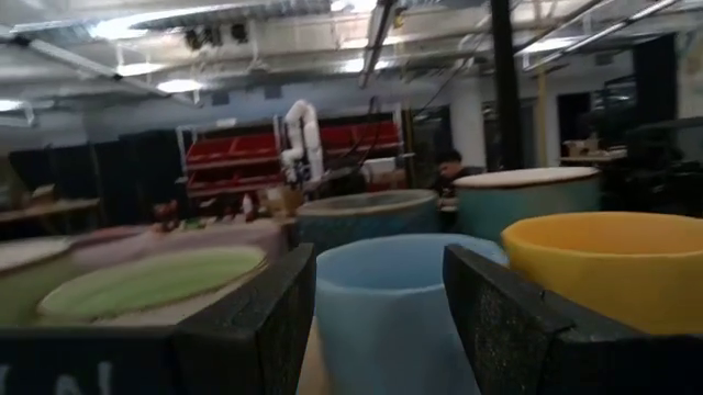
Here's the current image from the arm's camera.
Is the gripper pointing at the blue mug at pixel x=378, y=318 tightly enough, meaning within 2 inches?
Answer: Yes
